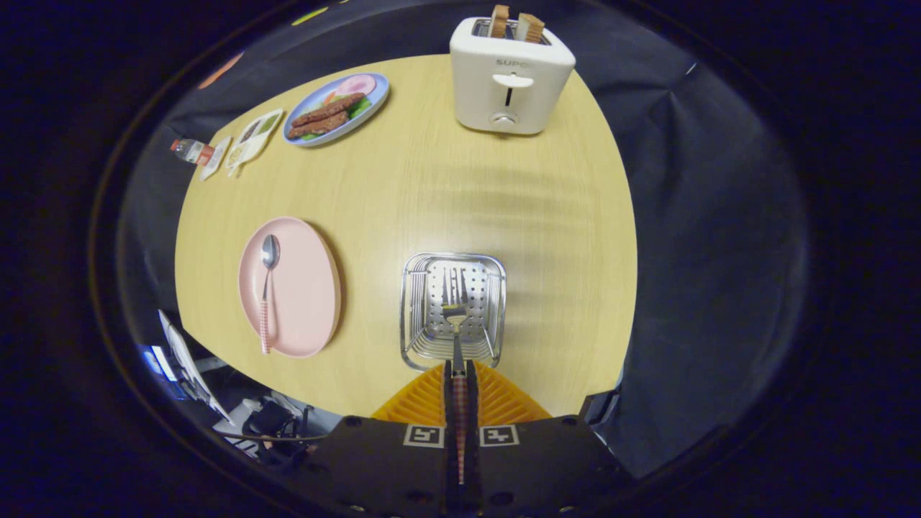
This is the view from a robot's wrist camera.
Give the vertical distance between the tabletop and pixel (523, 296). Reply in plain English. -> It's 0.0 in up.
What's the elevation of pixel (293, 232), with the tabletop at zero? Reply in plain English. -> It's 0.7 in up.
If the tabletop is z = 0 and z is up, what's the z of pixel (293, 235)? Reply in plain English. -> Its height is 0.6 in.
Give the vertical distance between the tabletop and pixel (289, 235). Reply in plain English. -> Its height is 0.7 in.
